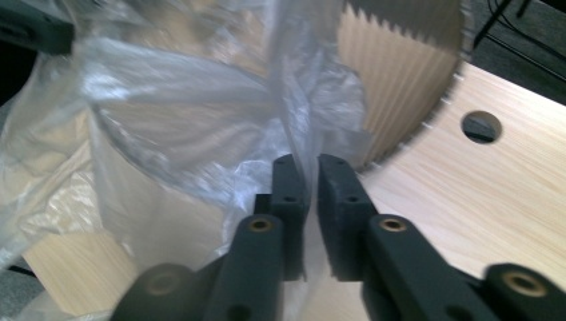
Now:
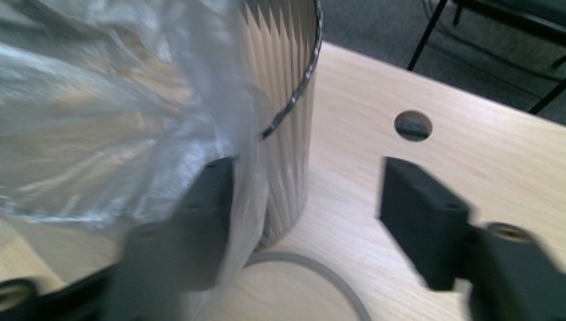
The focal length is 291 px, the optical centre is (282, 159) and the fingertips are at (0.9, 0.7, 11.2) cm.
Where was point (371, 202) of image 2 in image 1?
[428, 199]
